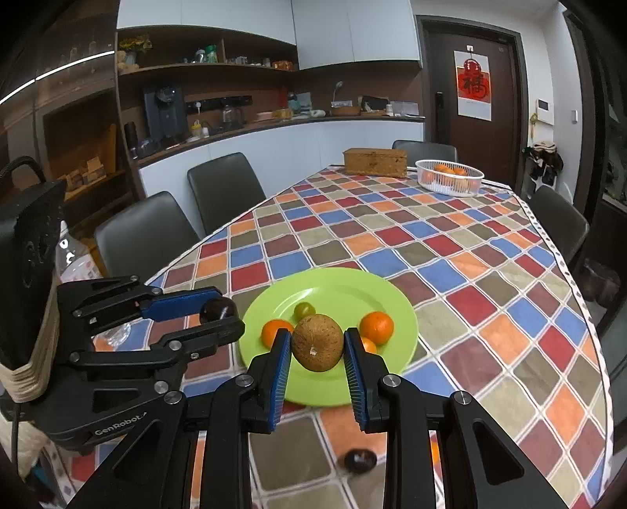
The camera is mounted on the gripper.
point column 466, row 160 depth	70.5 inches
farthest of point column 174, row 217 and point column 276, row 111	Point column 276, row 111
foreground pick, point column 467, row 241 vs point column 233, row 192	Point column 467, row 241
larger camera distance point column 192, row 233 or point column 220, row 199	Point column 220, row 199
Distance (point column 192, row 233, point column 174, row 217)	3.9 inches
